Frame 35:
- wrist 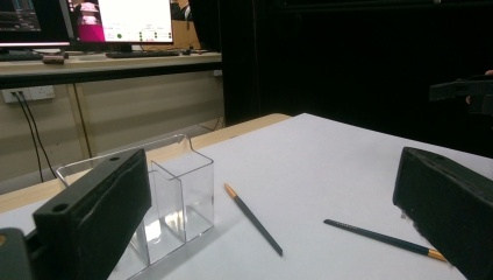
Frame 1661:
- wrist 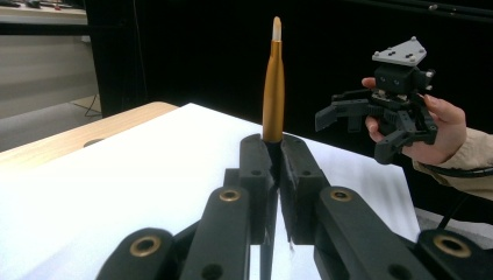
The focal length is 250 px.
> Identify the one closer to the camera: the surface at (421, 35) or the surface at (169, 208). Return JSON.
{"estimate": "surface at (169, 208)"}
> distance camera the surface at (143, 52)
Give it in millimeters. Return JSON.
{"estimate_mm": 1350}
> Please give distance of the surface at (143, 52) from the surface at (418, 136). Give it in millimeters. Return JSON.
{"estimate_mm": 1386}
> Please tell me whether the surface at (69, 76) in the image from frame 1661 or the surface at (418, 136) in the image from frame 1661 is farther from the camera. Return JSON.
{"estimate": "surface at (69, 76) in the image from frame 1661"}
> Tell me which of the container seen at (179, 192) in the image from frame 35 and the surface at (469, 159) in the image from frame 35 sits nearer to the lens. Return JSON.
{"estimate": "container seen at (179, 192) in the image from frame 35"}
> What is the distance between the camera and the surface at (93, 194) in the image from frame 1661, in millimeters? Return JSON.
{"estimate_mm": 308}
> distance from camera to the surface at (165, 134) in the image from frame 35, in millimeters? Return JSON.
{"estimate_mm": 1782}
